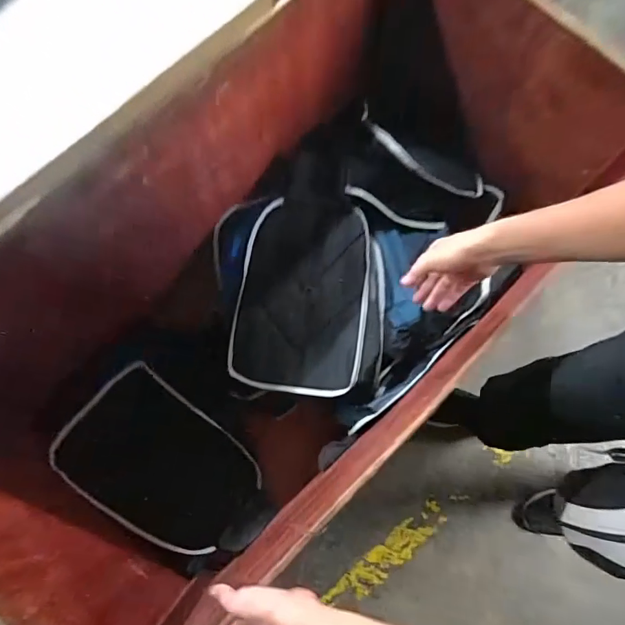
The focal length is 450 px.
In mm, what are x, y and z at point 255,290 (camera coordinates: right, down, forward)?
(-137, -48, 1066)

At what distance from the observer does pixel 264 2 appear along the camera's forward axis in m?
0.717

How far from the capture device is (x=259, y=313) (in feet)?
3.437

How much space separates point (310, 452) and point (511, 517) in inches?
22.96

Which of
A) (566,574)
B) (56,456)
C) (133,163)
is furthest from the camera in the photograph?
(566,574)

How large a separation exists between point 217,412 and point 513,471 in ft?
2.698

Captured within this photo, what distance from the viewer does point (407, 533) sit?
3.769ft

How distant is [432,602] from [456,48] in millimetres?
1317

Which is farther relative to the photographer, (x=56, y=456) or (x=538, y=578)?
(x=538, y=578)

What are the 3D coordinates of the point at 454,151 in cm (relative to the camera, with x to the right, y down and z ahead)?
(33.1, -37.1, 107.7)

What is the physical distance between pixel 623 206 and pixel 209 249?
81.6cm

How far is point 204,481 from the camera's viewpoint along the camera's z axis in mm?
1029

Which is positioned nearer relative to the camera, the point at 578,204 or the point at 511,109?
the point at 578,204

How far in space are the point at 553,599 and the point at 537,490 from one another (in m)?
0.348

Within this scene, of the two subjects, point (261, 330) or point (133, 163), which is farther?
point (261, 330)

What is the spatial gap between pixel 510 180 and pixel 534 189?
62 mm

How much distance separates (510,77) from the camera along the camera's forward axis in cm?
91.5

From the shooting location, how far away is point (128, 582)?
82.5cm

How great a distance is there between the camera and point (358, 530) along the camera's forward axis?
1.174m

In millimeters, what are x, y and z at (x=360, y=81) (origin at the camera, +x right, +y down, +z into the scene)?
(97, -466, 955)

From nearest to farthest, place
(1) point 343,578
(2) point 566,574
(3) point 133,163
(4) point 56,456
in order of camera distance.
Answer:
(3) point 133,163, (4) point 56,456, (1) point 343,578, (2) point 566,574

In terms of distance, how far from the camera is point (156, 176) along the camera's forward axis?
0.882 meters

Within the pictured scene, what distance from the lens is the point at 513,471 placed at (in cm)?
120.1
